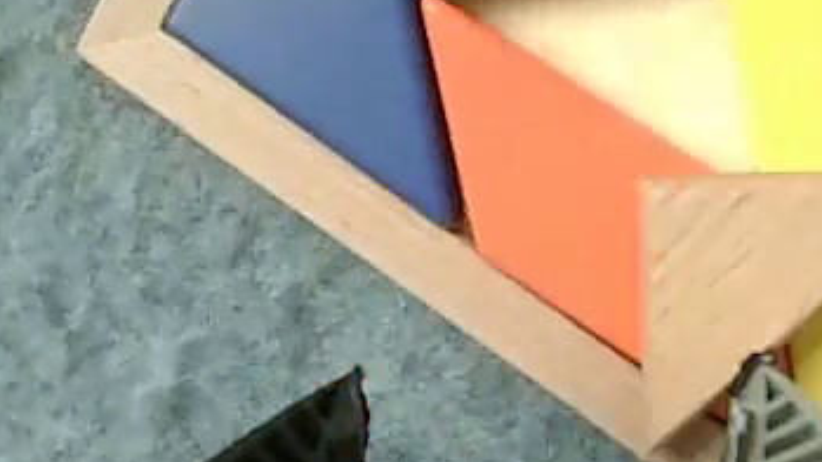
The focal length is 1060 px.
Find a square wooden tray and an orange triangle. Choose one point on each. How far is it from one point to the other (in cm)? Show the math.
Square wooden tray: at (264, 133), depth ≈ 14.4 cm
Orange triangle: at (559, 168), depth ≈ 13.5 cm
Difference across the image ≈ 3.9 cm
Depth difference = 14.4 − 13.5 = 0.9 cm
Distance = √(difference across the image² + depth difference²) = √(3.9² + 0.9²) = 4.0 cm
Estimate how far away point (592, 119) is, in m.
0.133
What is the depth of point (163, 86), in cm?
14.7
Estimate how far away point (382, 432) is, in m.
0.156
